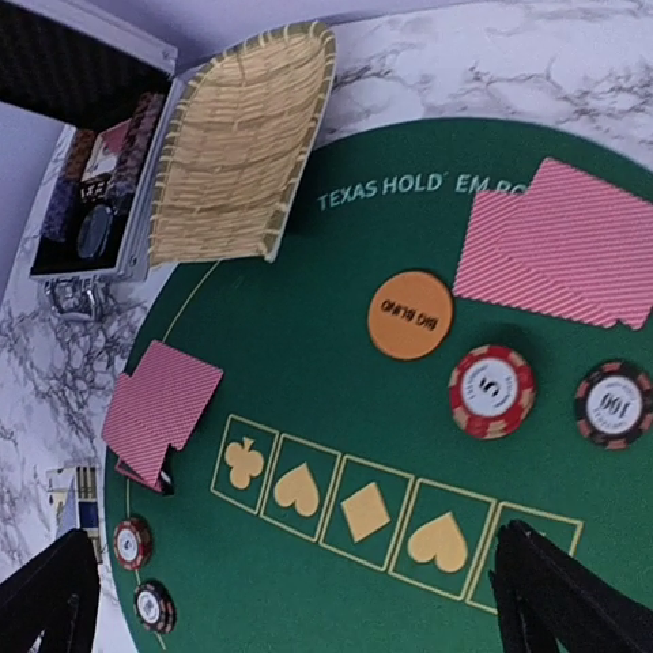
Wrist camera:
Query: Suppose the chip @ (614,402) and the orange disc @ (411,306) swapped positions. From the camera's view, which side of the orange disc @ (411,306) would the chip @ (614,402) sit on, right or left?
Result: Left.
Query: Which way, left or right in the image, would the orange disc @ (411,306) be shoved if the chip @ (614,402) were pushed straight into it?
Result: Left.
